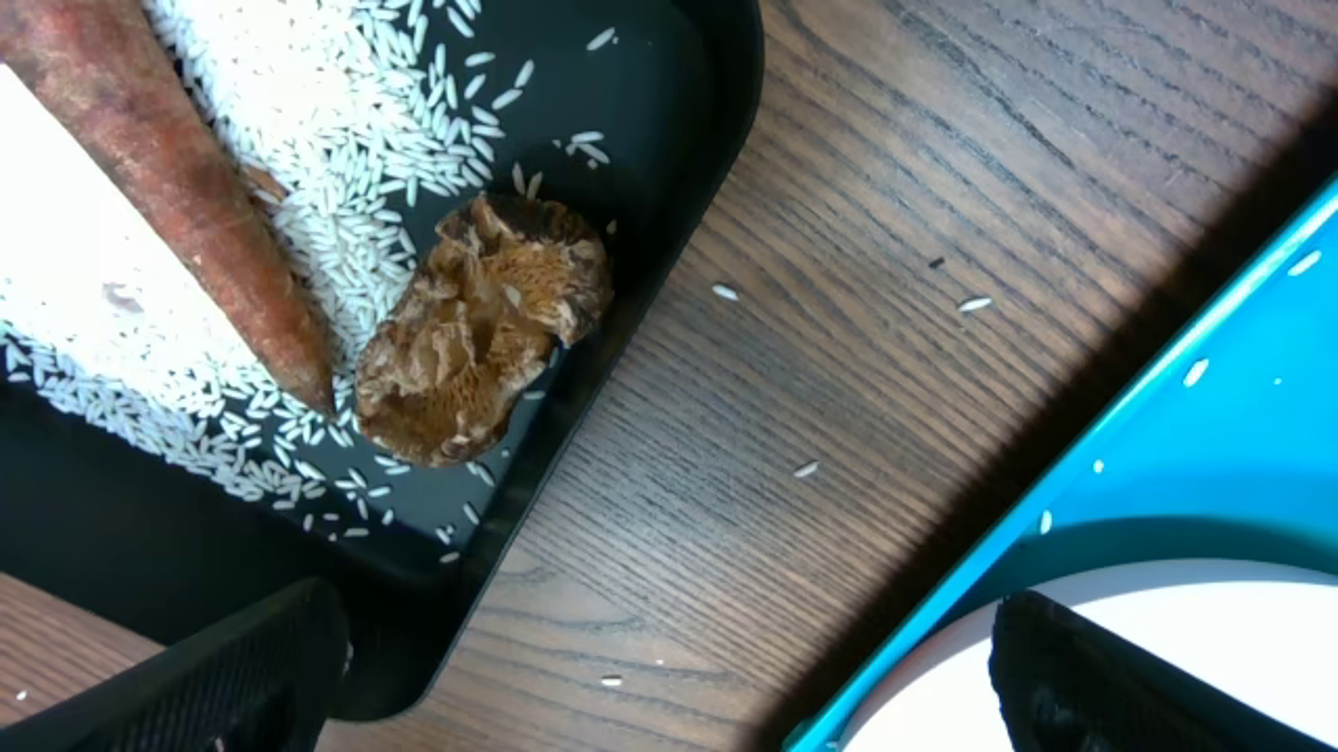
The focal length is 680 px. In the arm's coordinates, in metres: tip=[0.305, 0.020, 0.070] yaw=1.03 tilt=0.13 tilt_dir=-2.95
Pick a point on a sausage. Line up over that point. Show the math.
Sausage: at (80, 51)
Going straight down, the gripper lands at: (695, 404)
Error right in the picture ≈ -0.116 m
Error up in the picture ≈ 0.076 m
Picture right, in the arm's axes = (cos(yaw), sin(yaw)) = (cos(1.03), sin(1.03)) = (0.515, 0.857)
Picture up, in the arm's axes = (-sin(yaw), cos(yaw)) = (-0.857, 0.515)
Move = error right × picture right + error up × picture up = -0.116 × (0.515, 0.857) + 0.076 × (-0.857, 0.515) = (-0.125, -0.060) m
New position = tip + move = (0.305, 0.020) + (-0.125, -0.060) = (0.180, -0.040) m
Length of the move = √((-0.125)² + (-0.060)²) = 0.139 m
Lined up to begin with (within 0.02 m)? 0.139 ≥ 0.02, so no
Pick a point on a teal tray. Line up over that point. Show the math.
Teal tray: at (1196, 477)
Going straight down, the gripper lands at: (695, 404)
Error right in the picture ≈ 0.120 m
Error up in the picture ≈ -0.011 m
Picture right, in the arm's axes = (cos(yaw), sin(yaw)) = (cos(1.03), sin(1.03)) = (0.515, 0.857)
Picture up, in the arm's axes = (-sin(yaw), cos(yaw)) = (-0.857, 0.515)
Move = error right × picture right + error up × picture up = 0.120 × (0.515, 0.857) + (-0.011) × (-0.857, 0.515) = (0.071, 0.097) m
New position = tip + move = (0.305, 0.020) + (0.071, 0.097) = (0.376, 0.117) m
Length of the move = √(0.071² + 0.097²) = 0.120 m
Lined up to begin with (within 0.02 m)? 0.120 ≥ 0.02, so no
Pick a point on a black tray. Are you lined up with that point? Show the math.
Black tray: at (128, 535)
Going straight down, the gripper lands at: (695, 404)
Error right in the picture ≈ -0.144 m
Error up in the picture ≈ -0.036 m
Picture right, in the arm's axes = (cos(yaw), sin(yaw)) = (cos(1.03), sin(1.03)) = (0.515, 0.857)
Picture up, in the arm's axes = (-sin(yaw), cos(yaw)) = (-0.857, 0.515)
Move = error right × picture right + error up × picture up = -0.144 × (0.515, 0.857) + (-0.036) × (-0.857, 0.515) = (-0.043, -0.142) m
New position = tip + move = (0.305, 0.020) + (-0.043, -0.142) = (0.262, -0.122) m
Length of the move = √((-0.043)² + (-0.142)²) = 0.148 m
Lined up (within 0.02 m)? 0.148 ≥ 0.02, so no
